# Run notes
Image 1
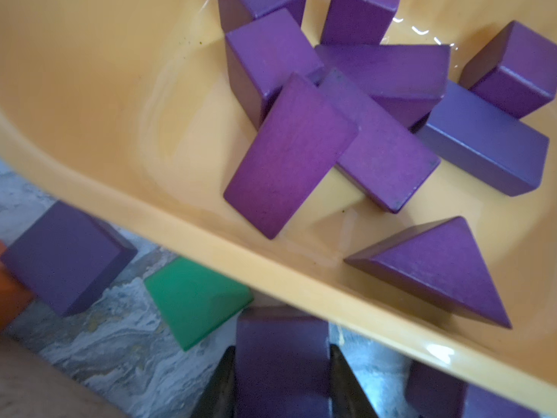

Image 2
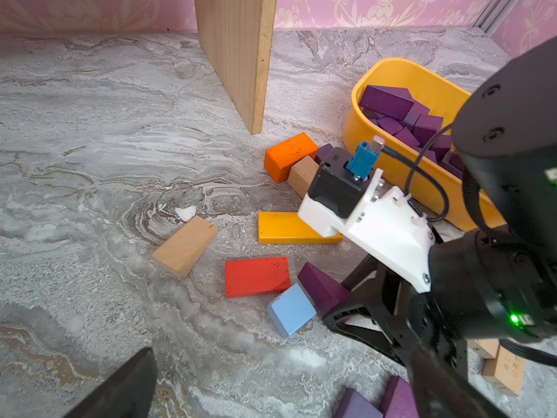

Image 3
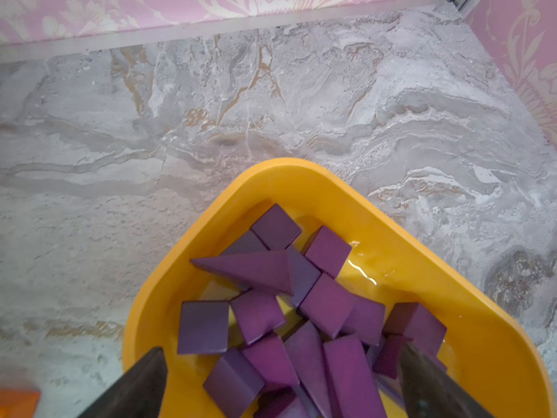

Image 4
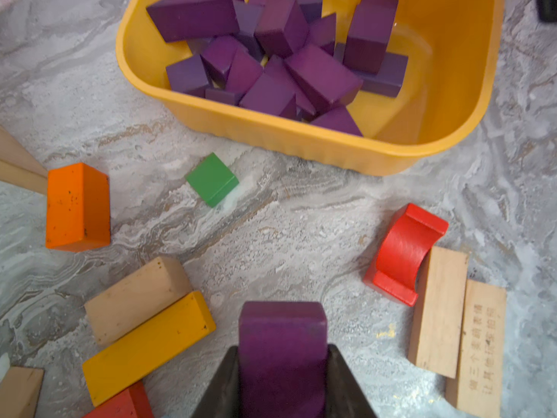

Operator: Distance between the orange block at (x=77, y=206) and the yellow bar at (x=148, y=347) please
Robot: 11.0 centimeters
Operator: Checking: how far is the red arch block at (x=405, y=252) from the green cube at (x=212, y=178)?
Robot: 15.1 centimeters
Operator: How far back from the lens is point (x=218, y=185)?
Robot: 20.3 centimeters
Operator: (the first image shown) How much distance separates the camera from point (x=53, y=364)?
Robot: 10.0 centimeters
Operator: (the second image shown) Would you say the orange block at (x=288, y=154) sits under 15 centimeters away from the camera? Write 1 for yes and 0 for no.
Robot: 0
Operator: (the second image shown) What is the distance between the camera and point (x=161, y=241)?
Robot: 25.7 centimeters
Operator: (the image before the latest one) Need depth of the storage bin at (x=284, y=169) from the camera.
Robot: 17.5 centimeters
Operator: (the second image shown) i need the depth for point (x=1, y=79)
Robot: 32.5 centimeters
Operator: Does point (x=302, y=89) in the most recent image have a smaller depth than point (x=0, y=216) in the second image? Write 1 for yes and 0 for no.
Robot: 1
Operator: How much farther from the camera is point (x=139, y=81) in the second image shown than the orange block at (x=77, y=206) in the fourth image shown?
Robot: 16.3 centimeters
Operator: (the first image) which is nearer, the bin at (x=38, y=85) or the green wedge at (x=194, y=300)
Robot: The bin
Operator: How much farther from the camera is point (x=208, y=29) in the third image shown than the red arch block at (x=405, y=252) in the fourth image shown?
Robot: 11.0 centimeters
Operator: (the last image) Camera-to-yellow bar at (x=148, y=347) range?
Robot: 18.0 centimeters
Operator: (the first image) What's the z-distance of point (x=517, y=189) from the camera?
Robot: 12.4 centimeters
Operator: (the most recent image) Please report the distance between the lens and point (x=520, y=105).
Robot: 20.8 centimeters
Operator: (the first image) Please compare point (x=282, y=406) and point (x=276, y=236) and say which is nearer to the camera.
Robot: Point (x=282, y=406)
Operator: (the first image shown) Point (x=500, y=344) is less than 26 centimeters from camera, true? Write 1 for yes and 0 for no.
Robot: 1
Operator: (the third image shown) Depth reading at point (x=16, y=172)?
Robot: 20.1 centimeters
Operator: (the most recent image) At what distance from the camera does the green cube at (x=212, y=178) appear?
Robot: 20.5 centimeters
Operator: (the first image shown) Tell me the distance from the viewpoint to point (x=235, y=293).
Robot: 9.8 centimeters
